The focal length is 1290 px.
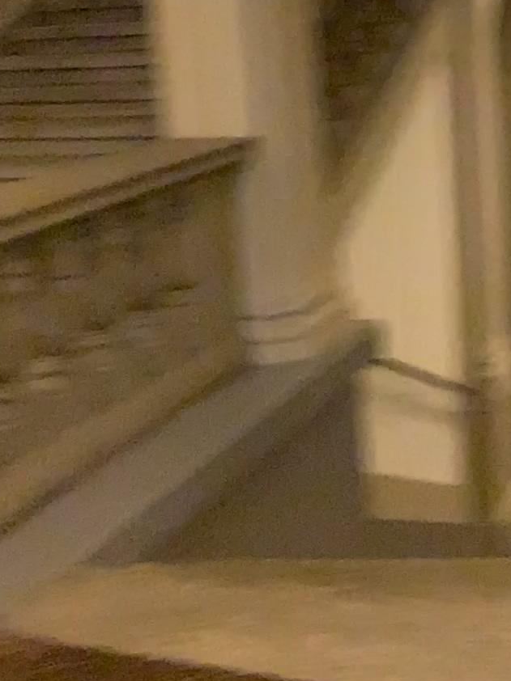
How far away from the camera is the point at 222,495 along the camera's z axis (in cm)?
462

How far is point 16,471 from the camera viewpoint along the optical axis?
12.7 feet

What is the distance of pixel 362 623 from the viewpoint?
298cm

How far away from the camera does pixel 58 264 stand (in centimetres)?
416

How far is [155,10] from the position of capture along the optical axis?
475 centimetres

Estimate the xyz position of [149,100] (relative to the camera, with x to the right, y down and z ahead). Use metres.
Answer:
(-0.40, -0.91, 4.86)

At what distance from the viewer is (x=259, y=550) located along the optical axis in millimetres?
4256

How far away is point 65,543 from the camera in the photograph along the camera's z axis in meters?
3.61

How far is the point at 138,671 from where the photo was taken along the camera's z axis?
2.87m

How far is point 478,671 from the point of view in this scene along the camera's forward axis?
2.72m
